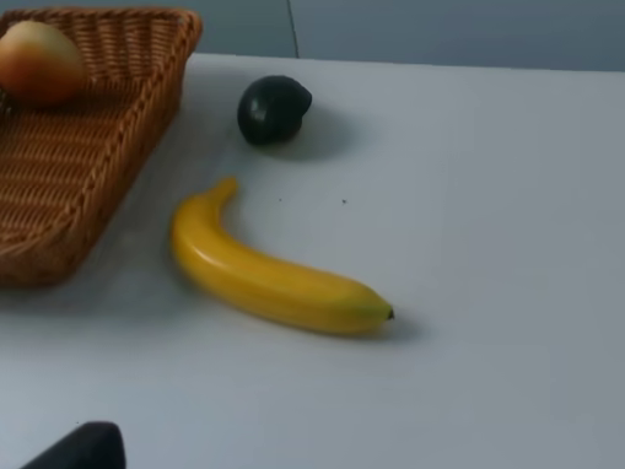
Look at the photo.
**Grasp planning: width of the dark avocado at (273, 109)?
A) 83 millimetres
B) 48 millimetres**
B)

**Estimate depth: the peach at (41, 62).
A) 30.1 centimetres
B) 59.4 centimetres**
B)

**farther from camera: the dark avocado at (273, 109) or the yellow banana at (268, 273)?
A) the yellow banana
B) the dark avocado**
B)

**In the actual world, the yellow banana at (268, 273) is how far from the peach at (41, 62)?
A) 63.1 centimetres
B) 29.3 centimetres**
B)

